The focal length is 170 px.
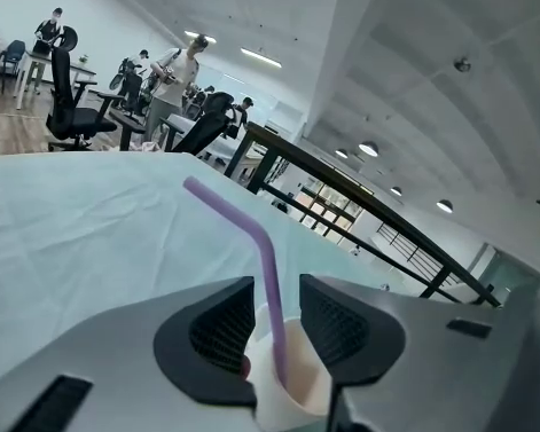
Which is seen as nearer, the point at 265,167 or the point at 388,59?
the point at 265,167

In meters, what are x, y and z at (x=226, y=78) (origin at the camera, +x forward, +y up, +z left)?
(4.307, 4.215, 1.403)

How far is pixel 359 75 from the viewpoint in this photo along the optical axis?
9.744 ft

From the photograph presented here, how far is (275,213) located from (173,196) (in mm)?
385

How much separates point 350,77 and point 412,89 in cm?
155.5

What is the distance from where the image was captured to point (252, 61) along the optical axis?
4.07 metres

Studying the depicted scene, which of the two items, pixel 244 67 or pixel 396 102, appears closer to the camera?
pixel 396 102

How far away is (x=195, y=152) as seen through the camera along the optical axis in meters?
1.19

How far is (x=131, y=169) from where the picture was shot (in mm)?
351

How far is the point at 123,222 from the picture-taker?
232 millimetres

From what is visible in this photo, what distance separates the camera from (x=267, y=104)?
179.11 inches

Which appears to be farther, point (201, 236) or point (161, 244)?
point (201, 236)

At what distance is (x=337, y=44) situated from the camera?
3.521 ft

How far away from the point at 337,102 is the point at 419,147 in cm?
301.5

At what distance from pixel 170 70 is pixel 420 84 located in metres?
4.18

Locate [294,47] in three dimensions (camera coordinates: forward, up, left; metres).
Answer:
(3.212, 4.310, -0.589)

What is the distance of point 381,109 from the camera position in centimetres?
369.0
